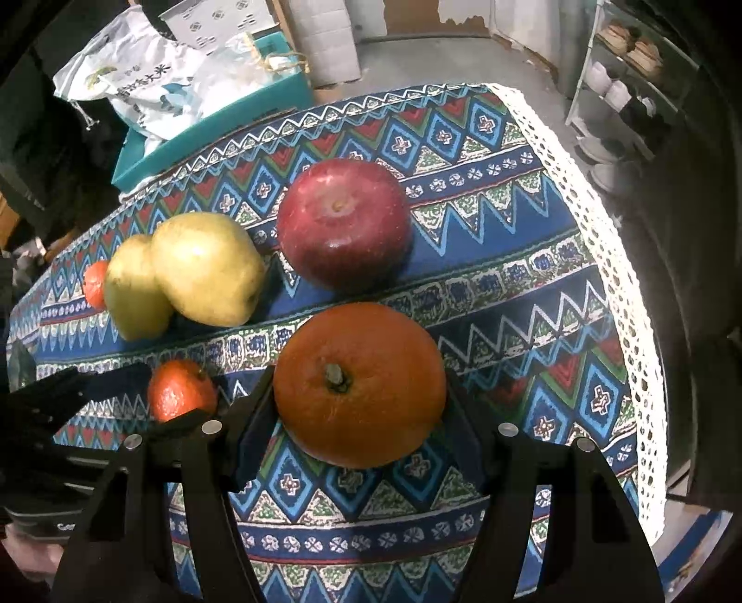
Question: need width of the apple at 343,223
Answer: approx. 6.5 cm

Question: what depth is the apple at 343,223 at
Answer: approx. 12.0 cm

